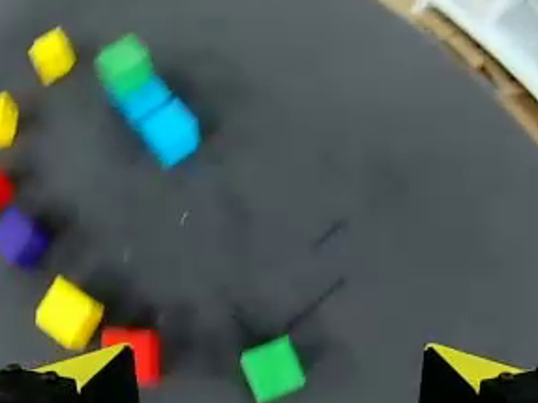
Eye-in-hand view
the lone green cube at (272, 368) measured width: 3.3 cm.
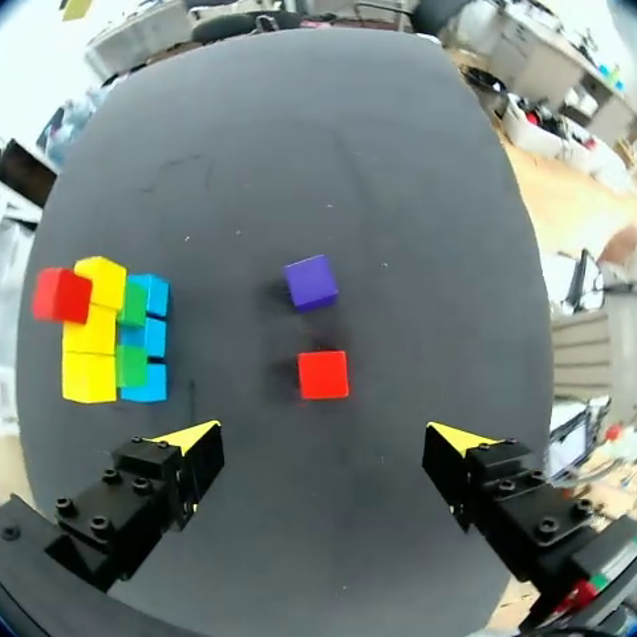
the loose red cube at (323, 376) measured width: 3.1 cm.
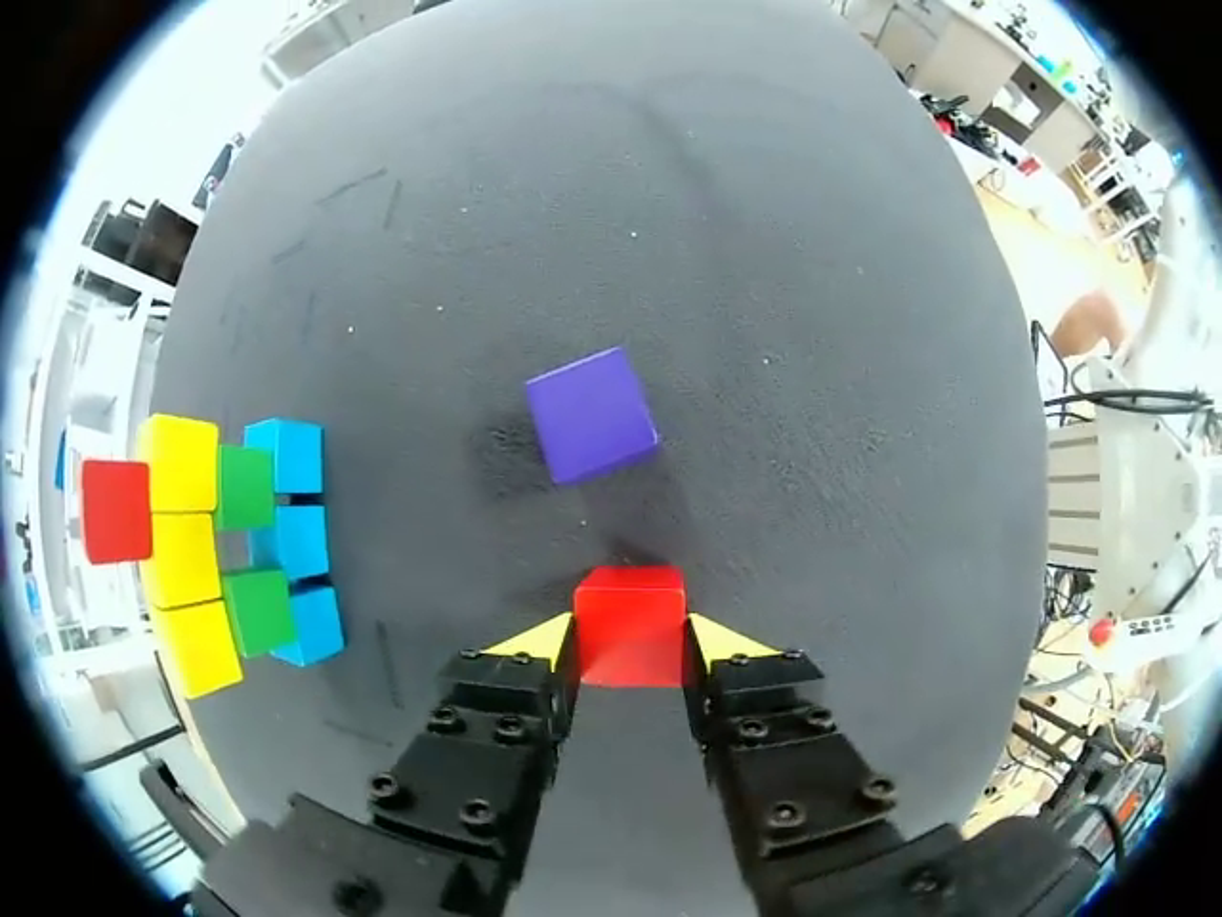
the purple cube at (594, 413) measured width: 3.0 cm.
